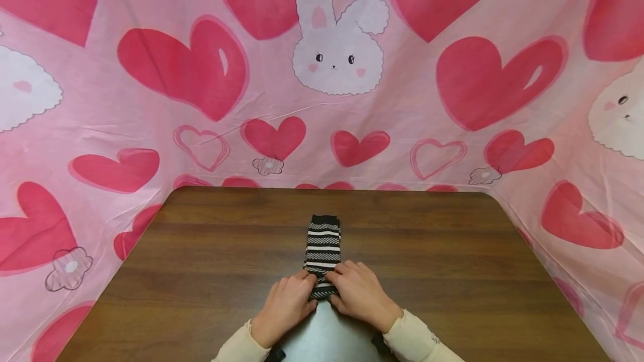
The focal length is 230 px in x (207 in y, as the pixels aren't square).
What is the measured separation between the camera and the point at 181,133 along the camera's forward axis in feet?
1.971

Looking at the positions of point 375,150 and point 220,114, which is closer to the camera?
point 220,114

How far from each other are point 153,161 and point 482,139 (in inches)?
32.08

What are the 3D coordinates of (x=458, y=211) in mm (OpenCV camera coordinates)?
(395, 104, 679)

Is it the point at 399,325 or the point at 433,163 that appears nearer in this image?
the point at 399,325

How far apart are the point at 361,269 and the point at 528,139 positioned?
0.545 m

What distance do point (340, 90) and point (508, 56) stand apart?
0.321m

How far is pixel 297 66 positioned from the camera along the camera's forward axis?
18.05 inches

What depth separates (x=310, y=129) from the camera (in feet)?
1.872

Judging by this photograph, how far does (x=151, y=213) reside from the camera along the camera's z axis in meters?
0.645

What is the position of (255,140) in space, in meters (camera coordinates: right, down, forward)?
(-0.171, -0.112, 0.592)

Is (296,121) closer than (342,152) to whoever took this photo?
Yes

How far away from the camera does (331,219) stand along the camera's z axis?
0.631 meters

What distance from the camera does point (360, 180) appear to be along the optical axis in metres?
0.705

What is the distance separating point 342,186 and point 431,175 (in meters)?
0.266

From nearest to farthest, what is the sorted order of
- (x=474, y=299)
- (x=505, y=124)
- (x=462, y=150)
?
(x=474, y=299) → (x=505, y=124) → (x=462, y=150)

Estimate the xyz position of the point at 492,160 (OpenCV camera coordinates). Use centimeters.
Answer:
(46.5, -6.0, 63.7)

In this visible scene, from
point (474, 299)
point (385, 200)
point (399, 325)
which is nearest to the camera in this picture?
point (399, 325)

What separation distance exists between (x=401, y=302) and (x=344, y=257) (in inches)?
6.22

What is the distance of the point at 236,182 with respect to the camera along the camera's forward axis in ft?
2.377

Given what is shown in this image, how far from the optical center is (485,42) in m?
0.426

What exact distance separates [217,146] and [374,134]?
0.407 meters

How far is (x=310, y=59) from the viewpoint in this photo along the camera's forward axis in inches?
17.77
